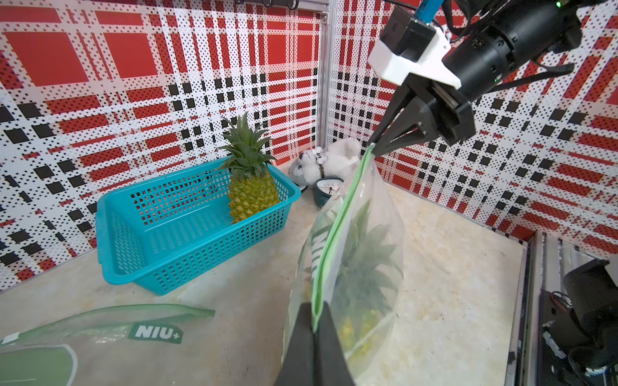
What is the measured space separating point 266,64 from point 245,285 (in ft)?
1.873

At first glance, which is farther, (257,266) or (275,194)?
(275,194)

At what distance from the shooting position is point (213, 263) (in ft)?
1.443

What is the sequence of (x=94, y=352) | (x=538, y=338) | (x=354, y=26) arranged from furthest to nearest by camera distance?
(x=354, y=26) → (x=538, y=338) → (x=94, y=352)

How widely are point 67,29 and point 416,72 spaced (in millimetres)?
541

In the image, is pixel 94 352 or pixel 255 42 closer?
pixel 94 352

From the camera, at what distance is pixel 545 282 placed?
1.477ft

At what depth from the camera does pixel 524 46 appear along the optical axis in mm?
207

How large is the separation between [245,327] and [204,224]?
0.278 m

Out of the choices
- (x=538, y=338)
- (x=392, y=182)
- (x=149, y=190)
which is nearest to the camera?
(x=538, y=338)

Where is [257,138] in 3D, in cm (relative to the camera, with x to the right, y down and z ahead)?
(-10.8, -9.8, 42.9)

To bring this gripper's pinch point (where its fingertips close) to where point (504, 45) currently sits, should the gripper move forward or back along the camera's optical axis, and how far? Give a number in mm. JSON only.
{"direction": "forward", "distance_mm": 115}

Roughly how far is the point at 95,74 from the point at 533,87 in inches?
35.17

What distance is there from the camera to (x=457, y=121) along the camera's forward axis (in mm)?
230

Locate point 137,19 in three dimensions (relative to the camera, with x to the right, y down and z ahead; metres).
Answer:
(-0.331, -0.303, 0.410)

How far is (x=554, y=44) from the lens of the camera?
0.686ft

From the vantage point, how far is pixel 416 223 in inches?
22.73

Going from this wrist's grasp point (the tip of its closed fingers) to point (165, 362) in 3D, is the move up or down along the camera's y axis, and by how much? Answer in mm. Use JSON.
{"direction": "down", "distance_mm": 189}

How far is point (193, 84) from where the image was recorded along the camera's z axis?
52.7 cm

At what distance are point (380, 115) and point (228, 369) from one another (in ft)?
2.423

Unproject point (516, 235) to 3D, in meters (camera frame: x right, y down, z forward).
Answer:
(0.573, 0.119, 0.609)

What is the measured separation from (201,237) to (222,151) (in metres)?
0.265

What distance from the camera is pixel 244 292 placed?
41.4 cm

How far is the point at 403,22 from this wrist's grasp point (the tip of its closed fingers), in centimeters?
21.1

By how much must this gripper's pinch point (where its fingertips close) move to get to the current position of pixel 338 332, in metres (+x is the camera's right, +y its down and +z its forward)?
(0.026, 0.081, 0.120)

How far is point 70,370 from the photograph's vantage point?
240 mm
